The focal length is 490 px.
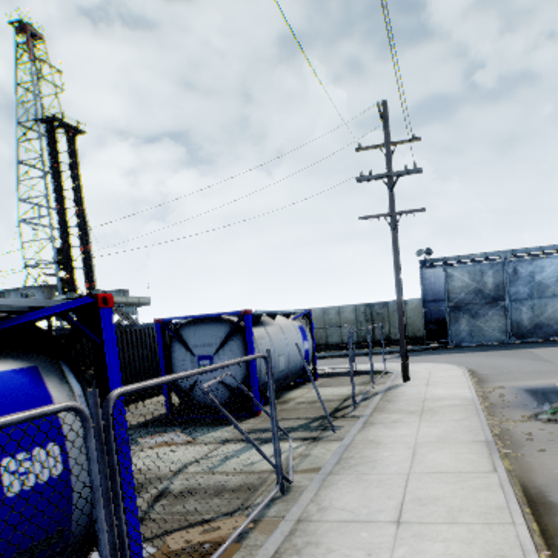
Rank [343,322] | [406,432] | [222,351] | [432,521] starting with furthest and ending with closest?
[343,322], [222,351], [406,432], [432,521]

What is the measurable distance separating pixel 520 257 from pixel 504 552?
31861mm

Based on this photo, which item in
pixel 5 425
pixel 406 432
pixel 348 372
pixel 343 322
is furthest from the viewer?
pixel 343 322

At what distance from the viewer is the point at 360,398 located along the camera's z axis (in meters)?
13.8

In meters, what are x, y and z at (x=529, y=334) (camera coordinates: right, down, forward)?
(17.31, 3.90, 32.32)

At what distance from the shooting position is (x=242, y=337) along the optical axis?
14107 mm

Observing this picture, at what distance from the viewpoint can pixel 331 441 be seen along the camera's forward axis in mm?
9832

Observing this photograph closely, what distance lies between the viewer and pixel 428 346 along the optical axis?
33.1m

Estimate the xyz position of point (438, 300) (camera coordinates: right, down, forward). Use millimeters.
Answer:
(11442, 1704, 34336)

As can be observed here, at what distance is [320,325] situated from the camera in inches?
1463

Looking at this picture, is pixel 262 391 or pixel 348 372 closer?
pixel 262 391

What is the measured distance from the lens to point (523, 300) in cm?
3264

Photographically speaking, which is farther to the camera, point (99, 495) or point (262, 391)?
point (262, 391)

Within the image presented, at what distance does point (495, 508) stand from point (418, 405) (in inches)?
287

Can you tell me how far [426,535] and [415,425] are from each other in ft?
18.5

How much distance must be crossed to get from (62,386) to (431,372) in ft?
55.9

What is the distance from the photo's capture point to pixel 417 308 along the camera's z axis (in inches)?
1374

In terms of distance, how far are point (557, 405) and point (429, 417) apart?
3.73 metres

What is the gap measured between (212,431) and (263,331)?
406cm

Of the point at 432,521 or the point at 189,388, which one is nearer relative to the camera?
the point at 432,521

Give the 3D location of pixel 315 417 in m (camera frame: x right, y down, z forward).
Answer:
(0.99, 3.72, 12.58)

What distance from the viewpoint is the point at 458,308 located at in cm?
3396

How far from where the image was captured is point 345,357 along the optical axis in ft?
108
